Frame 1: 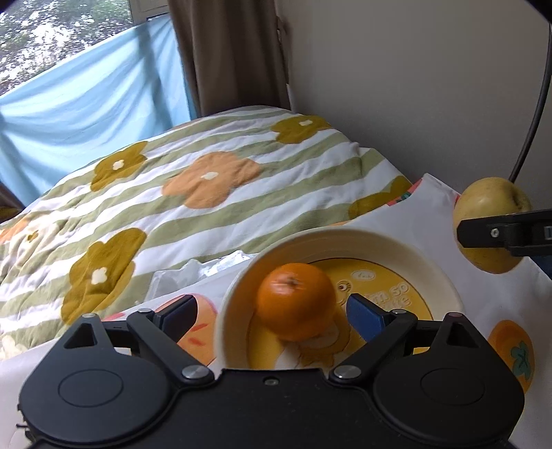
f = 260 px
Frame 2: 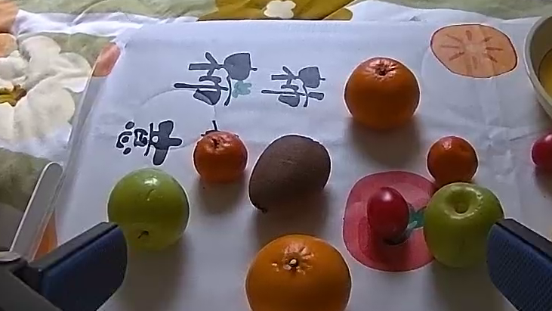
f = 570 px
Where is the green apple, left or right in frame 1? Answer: Right
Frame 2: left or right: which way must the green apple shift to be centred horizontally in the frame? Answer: Left
